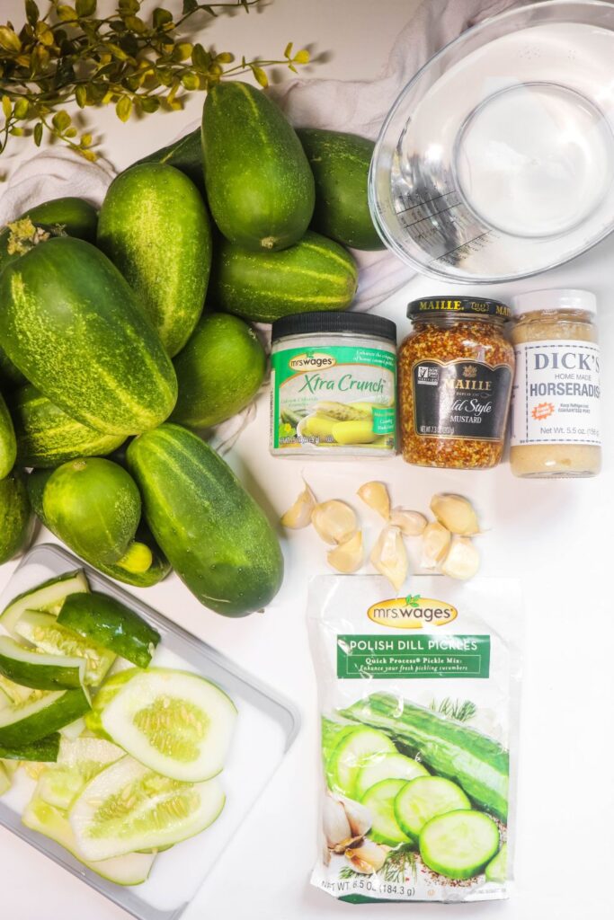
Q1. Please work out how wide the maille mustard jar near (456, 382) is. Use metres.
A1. 0.067 m

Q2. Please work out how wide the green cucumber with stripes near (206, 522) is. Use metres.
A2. 0.059 m

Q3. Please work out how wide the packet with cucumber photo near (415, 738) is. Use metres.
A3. 0.125 m

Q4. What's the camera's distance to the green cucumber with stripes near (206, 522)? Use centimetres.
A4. 60.0 cm

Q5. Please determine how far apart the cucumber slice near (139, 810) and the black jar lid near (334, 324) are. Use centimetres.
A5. 33.4 cm

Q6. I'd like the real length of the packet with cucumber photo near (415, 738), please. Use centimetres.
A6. 20.7 cm

